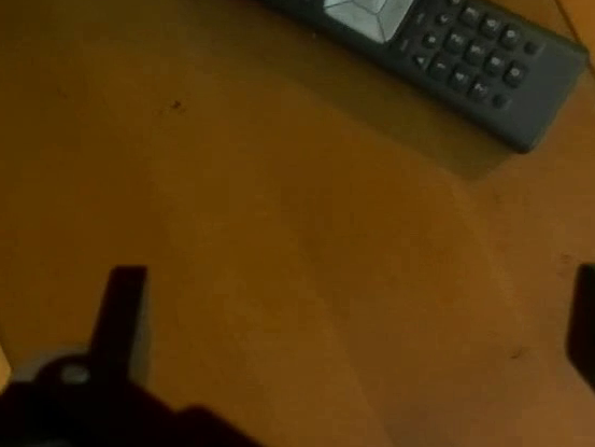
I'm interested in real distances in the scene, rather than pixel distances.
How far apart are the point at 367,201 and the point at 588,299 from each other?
21.6cm

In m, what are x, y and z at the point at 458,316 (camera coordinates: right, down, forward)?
(0.074, 0.043, 0.377)

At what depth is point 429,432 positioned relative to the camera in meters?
0.381

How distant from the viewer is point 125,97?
1.221 ft

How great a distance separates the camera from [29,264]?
376 millimetres

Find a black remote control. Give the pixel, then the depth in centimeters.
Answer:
(373,3), 35.5 centimeters

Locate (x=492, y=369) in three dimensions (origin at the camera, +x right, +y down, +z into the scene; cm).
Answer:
(8.9, 6.7, 37.9)

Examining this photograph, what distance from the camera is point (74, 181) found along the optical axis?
0.374m

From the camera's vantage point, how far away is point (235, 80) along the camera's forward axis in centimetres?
37.2

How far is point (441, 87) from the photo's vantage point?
358 millimetres

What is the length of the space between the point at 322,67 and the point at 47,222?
0.152 m

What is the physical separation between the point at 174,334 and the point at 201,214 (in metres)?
0.059

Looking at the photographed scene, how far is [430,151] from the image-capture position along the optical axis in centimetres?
37.2

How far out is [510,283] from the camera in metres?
0.376

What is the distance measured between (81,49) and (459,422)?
0.252 meters
